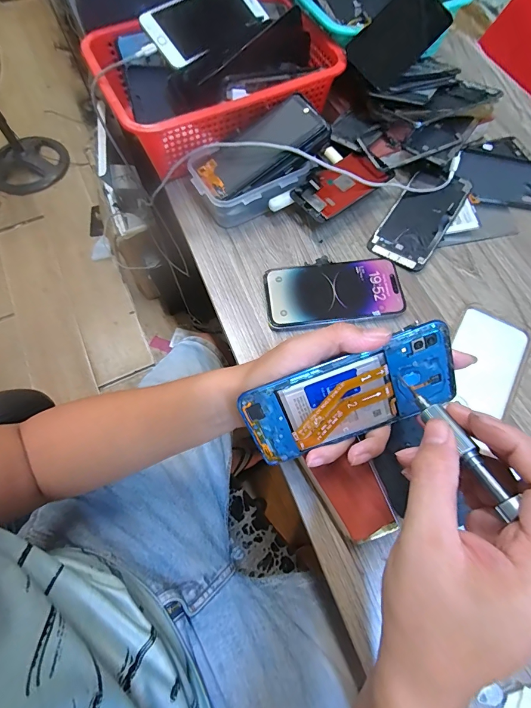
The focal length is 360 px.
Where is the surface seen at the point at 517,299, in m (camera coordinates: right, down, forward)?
(0.301, -0.065, 0.433)

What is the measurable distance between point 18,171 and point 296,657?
1.872m

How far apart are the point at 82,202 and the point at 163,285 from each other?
588 millimetres

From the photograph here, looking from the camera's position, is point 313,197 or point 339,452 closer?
point 339,452

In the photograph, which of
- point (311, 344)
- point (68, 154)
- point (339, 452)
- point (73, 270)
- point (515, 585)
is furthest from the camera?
point (68, 154)

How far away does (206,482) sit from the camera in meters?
0.512

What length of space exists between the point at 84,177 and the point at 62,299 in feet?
1.883

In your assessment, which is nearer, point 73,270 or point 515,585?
point 515,585

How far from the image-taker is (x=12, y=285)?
132.4cm

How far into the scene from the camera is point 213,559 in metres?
0.466

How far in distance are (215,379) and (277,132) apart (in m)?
0.318

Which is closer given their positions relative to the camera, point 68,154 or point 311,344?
point 311,344

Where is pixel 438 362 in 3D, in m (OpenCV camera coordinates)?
(0.125, 0.006, 0.261)

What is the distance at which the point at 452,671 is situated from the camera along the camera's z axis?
0.547ft

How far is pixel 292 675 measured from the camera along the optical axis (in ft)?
1.321

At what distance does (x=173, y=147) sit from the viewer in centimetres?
45.0

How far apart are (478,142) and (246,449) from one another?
0.857 m

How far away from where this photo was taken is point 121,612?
0.327 meters

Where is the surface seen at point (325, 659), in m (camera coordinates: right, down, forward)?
(0.069, 0.353, 0.419)

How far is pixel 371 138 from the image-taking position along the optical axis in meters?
0.480

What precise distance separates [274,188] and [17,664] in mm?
479

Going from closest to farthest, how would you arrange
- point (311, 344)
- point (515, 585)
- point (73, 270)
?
point (515, 585), point (311, 344), point (73, 270)

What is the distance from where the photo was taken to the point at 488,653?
0.161 meters
